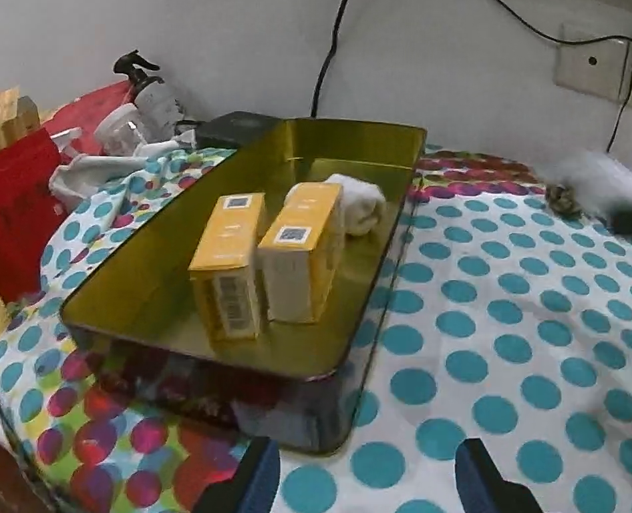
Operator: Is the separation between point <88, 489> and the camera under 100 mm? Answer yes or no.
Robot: no
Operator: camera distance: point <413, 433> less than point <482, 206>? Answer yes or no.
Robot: yes
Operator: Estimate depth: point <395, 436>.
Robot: 173 mm
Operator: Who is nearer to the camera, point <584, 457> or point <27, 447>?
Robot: point <584, 457>
